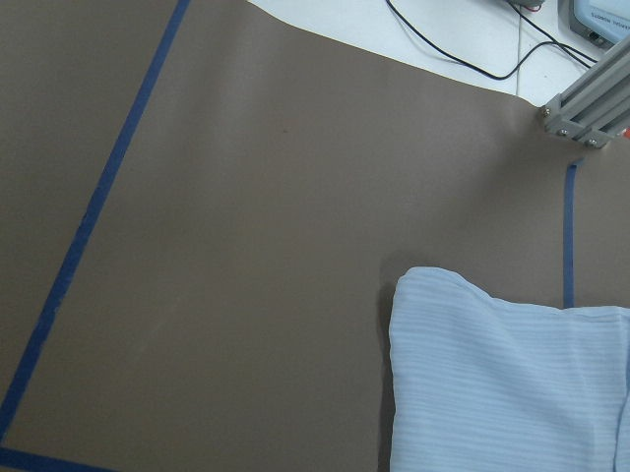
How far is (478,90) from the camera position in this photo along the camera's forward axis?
0.455m

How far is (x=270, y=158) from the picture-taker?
14.98 inches

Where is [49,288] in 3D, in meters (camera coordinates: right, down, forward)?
(-0.181, 0.034, 0.312)

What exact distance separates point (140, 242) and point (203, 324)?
3.00 inches

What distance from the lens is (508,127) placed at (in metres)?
0.446

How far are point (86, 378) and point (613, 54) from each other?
478mm

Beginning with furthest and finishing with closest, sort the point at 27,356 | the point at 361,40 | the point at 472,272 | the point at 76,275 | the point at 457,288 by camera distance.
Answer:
1. the point at 361,40
2. the point at 472,272
3. the point at 457,288
4. the point at 76,275
5. the point at 27,356

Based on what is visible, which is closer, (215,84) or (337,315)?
(337,315)

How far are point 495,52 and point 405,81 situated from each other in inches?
10.75

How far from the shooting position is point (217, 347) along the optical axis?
321 mm

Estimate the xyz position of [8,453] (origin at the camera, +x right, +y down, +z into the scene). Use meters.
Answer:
(-0.187, 0.131, 0.276)

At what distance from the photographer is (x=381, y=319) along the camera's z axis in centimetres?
35.5

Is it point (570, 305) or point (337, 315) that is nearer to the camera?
point (337, 315)

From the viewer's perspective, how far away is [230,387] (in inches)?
12.37

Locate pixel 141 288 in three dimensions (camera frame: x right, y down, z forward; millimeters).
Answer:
(-123, 35, 324)

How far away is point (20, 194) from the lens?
1.078 feet

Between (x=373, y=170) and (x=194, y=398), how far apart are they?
0.759 feet

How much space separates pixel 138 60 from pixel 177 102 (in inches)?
2.03

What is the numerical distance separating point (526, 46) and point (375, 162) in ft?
1.327

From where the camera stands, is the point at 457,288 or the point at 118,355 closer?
the point at 118,355

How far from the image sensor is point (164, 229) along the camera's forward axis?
1.122 ft

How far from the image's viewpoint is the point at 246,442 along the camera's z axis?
12.00 inches

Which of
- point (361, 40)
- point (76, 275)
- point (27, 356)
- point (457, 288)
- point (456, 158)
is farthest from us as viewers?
point (361, 40)
